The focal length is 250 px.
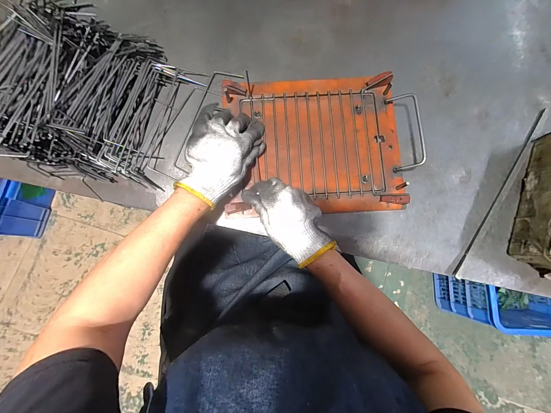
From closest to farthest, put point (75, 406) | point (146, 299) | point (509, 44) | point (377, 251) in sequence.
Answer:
1. point (75, 406)
2. point (146, 299)
3. point (377, 251)
4. point (509, 44)

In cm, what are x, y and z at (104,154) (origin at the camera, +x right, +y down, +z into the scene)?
(-28.8, -8.8, 42.0)

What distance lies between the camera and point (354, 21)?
1.617 feet

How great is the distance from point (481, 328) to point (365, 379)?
46.85 inches

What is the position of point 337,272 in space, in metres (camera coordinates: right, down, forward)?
(0.081, 0.087, 0.327)

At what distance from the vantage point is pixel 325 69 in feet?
1.562

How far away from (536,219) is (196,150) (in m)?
0.529

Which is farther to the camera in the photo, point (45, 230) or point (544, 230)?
point (45, 230)

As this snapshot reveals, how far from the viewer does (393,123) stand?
443 millimetres

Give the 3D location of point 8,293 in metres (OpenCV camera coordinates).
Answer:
(-1.168, 0.382, 1.087)

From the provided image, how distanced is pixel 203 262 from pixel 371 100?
0.463 meters

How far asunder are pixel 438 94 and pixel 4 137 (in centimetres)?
74.1

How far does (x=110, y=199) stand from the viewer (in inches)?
17.71

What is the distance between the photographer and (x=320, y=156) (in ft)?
1.433

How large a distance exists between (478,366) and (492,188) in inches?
39.80

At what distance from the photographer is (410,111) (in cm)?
45.9

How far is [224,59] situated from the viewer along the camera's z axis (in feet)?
1.589

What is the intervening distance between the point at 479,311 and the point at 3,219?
1792mm

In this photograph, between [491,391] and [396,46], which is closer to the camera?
[396,46]

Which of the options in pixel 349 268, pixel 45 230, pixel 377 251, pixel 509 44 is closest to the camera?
pixel 349 268

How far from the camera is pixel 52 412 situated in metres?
0.176

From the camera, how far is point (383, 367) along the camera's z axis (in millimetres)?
261
